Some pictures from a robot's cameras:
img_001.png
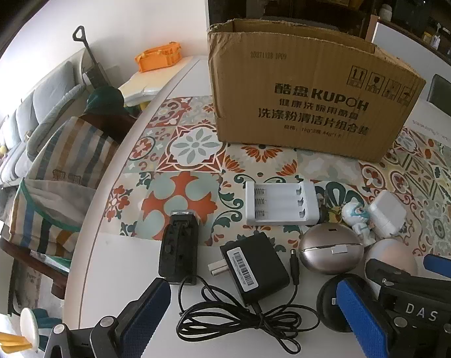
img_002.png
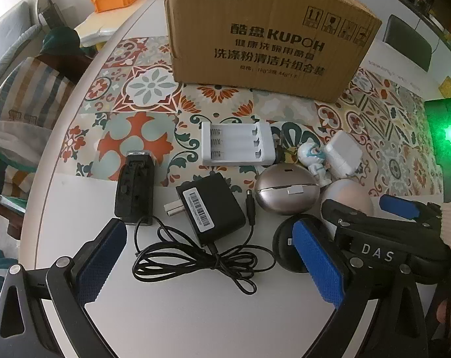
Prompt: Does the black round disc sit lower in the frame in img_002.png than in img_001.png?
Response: no

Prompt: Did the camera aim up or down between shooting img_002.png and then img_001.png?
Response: up

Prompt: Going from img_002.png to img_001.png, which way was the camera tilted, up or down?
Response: up

